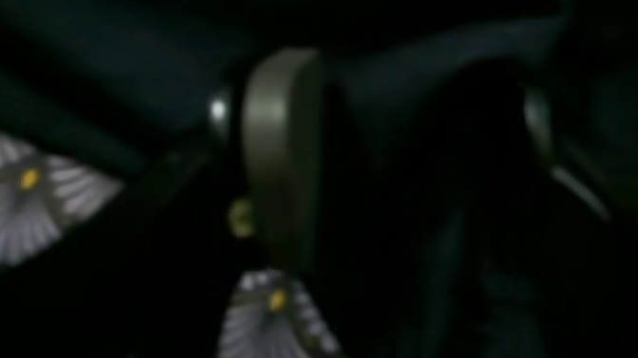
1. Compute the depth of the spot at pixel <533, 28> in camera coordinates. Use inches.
4.4 inches
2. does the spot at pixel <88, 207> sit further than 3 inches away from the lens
yes
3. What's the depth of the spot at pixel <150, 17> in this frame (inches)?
5.2 inches
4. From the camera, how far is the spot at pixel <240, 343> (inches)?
6.1 inches
